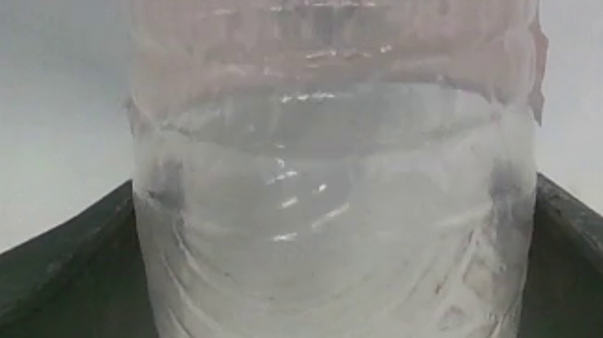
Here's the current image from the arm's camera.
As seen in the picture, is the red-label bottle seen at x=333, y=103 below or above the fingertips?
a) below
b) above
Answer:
b)
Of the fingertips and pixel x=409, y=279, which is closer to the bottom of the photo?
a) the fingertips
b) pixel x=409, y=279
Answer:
b)
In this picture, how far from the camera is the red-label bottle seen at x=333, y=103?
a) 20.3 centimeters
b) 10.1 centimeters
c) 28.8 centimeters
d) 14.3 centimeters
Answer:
b)
